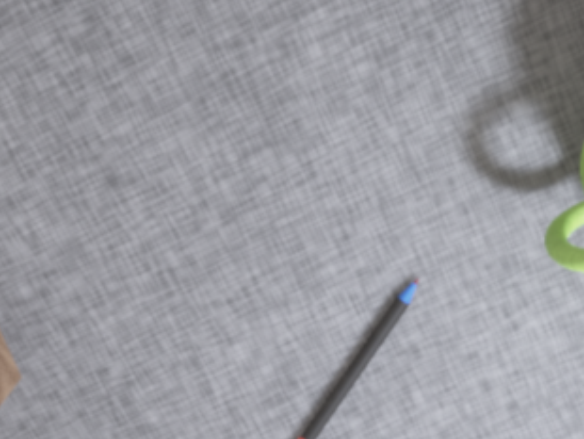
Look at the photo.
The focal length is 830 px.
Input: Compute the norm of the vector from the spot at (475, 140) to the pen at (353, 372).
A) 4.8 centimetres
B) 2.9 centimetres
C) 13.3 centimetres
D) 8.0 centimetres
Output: C)
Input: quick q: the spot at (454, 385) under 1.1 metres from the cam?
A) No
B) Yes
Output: B)
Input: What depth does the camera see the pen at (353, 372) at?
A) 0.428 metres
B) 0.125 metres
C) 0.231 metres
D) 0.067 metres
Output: A)
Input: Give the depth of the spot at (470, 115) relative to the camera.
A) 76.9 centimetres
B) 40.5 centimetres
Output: B)
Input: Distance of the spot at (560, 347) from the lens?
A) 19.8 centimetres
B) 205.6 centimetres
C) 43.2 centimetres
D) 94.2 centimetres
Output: C)
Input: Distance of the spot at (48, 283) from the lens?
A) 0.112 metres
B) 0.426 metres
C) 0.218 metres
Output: B)
